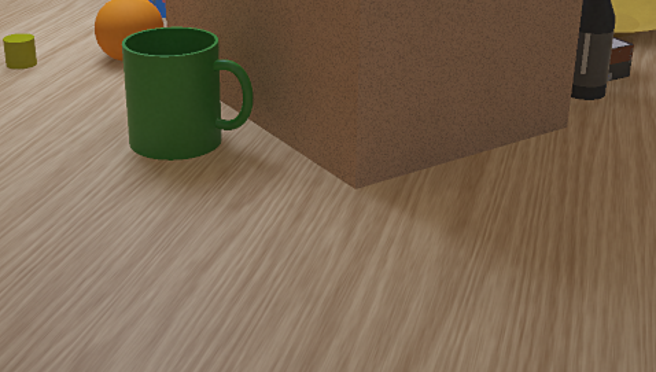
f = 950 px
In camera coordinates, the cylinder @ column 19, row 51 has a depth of 109.5 cm.
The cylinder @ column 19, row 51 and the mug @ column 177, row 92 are 33.6 cm apart.
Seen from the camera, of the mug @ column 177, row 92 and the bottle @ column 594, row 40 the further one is the bottle.
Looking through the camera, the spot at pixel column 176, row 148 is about 88.0 cm away.
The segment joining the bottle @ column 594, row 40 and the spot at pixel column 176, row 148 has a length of 45.4 cm.
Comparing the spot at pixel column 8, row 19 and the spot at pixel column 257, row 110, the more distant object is the spot at pixel column 8, row 19.
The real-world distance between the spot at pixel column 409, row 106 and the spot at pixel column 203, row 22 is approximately 28.9 cm.
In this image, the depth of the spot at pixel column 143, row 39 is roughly 90.8 cm.
